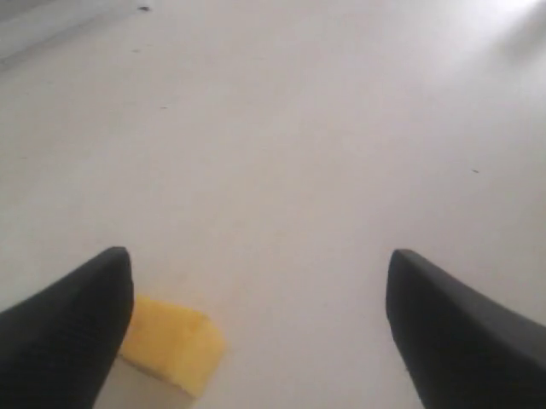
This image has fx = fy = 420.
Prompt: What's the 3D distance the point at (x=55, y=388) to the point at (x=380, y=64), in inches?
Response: 14.5 inches.

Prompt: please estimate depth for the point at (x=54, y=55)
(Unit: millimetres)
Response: 335 millimetres.

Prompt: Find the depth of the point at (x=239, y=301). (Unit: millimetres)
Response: 265 millimetres.

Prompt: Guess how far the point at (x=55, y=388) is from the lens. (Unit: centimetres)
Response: 6.8 centimetres.

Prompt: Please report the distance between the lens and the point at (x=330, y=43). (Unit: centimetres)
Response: 38.7 centimetres.

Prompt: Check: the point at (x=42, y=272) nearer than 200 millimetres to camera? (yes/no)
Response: No.

